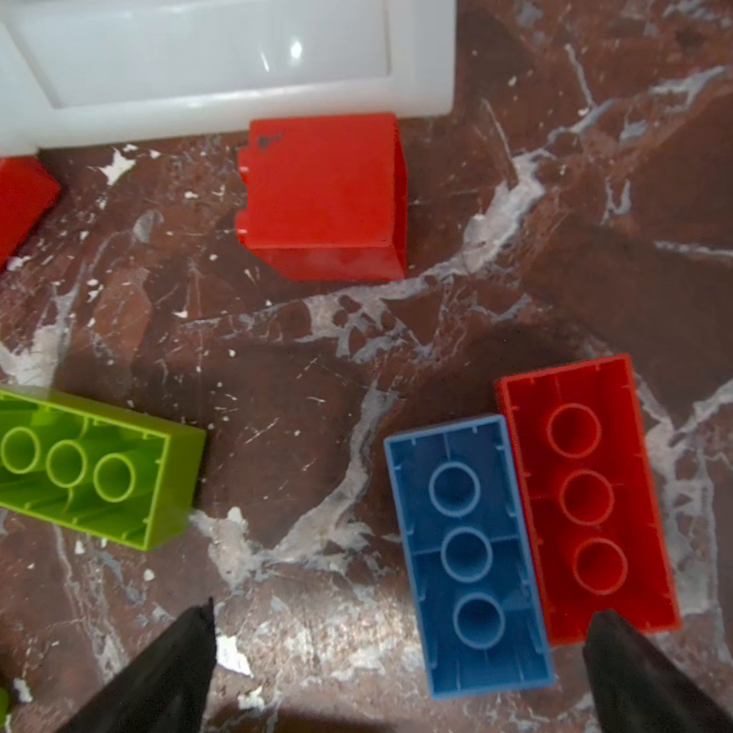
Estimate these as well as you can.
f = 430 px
Scanning the photo from left to right, which object comes up first: the blue lego at (468, 554) or the red lego at (585, 494)? Return JSON. -> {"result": "the blue lego"}
If this photo were rotated 180 degrees, which side of the red lego at (585, 494) would the blue lego at (468, 554) be on: right or left? Return JSON. -> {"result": "right"}
